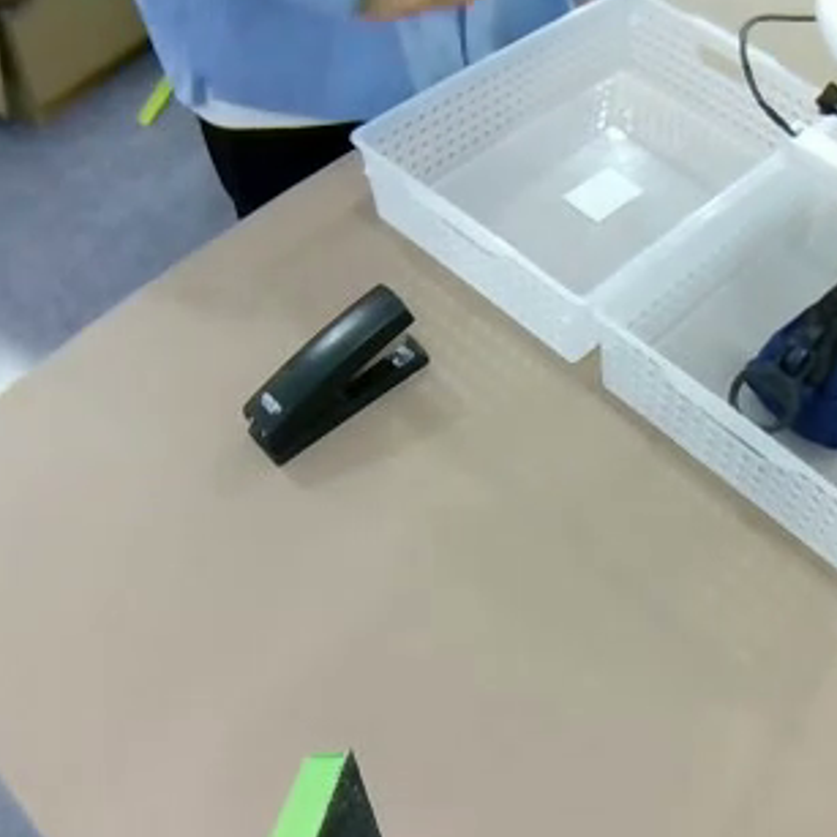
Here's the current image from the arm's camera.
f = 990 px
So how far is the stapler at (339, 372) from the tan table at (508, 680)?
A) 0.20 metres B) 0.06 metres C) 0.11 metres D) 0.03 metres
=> A
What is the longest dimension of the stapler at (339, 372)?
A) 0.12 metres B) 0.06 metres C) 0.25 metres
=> A
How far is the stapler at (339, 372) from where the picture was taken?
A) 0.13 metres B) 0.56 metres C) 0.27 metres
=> B
